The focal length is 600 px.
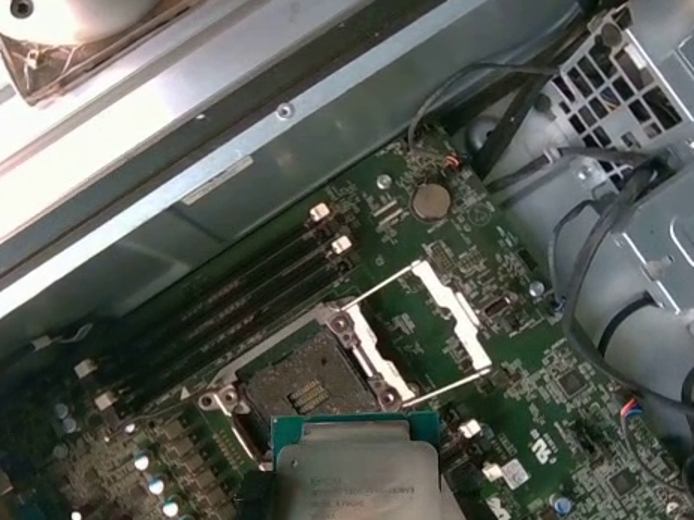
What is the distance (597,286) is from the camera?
33.7cm

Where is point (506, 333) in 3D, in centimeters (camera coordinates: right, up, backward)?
(8.6, -4.0, -32.3)

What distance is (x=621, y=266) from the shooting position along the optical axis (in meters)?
0.338

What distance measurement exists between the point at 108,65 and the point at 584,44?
0.267 meters

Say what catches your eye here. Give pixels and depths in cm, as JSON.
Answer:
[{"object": "cpu cover", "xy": [425, 330], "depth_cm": 32.2}]

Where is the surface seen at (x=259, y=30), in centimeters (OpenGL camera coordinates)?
(-5.3, 13.8, -35.6)

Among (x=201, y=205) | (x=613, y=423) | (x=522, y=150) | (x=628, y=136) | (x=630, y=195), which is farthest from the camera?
(x=522, y=150)

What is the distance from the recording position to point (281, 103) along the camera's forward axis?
0.587 feet

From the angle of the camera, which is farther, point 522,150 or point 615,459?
point 522,150

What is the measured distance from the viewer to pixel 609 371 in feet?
1.029

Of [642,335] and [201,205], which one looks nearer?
[201,205]

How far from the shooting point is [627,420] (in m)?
0.317

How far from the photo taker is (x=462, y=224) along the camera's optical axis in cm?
32.8

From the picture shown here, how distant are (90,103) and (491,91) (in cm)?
23.9

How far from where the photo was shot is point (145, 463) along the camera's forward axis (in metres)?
0.305

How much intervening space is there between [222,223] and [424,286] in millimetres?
115

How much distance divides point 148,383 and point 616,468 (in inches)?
10.02

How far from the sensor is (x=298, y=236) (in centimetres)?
32.2
